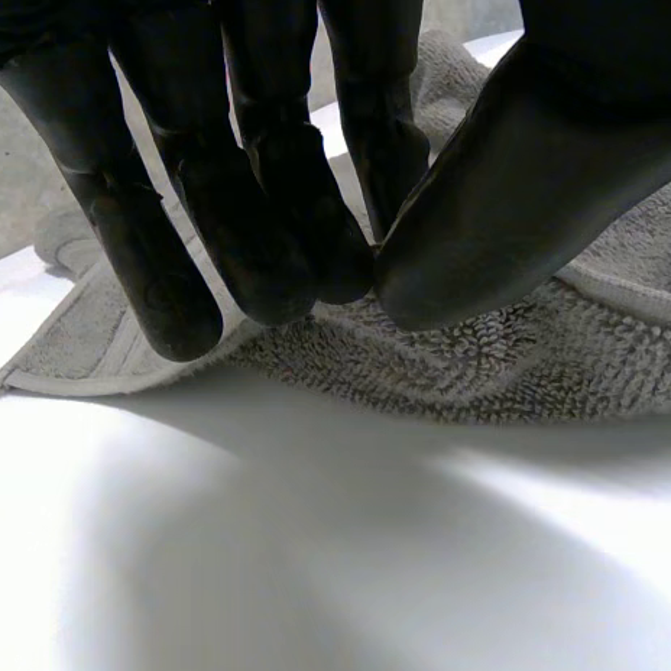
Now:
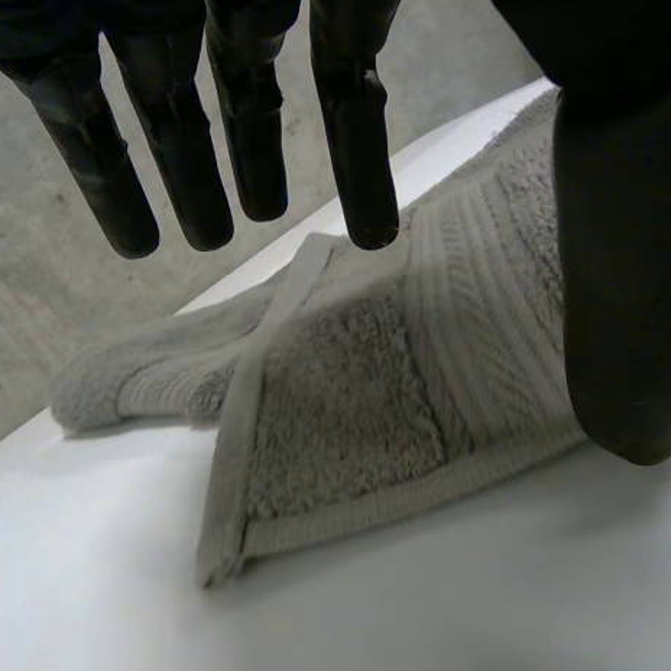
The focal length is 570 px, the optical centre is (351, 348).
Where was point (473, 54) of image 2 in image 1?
out of view
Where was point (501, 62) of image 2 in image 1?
out of view
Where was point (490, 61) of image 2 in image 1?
out of view
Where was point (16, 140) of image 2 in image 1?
out of view
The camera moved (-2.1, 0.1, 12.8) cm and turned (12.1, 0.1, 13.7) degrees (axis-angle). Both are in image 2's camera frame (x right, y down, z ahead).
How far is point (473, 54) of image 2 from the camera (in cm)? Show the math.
Same point in image 1: out of view, so can't triangulate
Depth: about 105.2 cm
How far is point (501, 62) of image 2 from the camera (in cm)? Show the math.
Same point in image 1: out of view, so can't triangulate
Depth: about 111.8 cm
